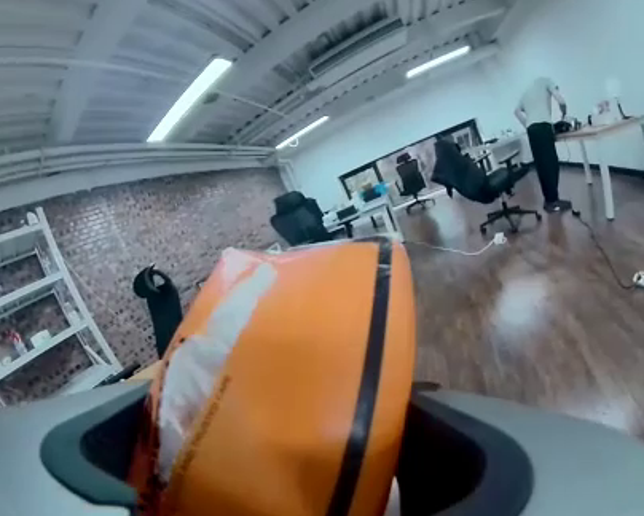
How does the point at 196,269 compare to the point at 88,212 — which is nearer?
the point at 88,212

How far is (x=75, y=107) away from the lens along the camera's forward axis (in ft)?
3.66

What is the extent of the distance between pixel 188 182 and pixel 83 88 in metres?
2.31

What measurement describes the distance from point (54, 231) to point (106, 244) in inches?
22.18

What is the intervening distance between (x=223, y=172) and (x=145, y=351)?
3.42 meters

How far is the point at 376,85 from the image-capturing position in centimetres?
415.7

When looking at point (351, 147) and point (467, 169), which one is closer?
point (467, 169)

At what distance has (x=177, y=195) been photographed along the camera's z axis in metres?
3.05

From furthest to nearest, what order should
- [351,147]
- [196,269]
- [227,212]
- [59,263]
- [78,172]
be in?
[351,147], [227,212], [196,269], [78,172], [59,263]

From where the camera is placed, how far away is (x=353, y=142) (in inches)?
189.16

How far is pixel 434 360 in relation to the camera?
1256 millimetres

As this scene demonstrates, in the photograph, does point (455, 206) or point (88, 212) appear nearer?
point (88, 212)

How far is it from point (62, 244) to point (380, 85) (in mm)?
5549

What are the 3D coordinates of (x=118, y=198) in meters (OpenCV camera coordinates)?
(-2.385, -0.748, 2.192)

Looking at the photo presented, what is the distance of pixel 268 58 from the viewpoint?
2182 mm

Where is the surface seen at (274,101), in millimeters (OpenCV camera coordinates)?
(-727, -2770, 3746)

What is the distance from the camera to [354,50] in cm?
262.5

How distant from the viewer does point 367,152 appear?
4.85m

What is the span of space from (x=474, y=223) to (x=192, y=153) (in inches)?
158.67

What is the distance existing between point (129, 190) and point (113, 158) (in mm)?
513

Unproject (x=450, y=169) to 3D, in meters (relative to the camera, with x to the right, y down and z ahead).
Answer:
(1.243, -0.830, 2.176)

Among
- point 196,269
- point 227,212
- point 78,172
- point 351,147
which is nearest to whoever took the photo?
point 78,172

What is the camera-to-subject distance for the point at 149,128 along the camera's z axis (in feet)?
8.03
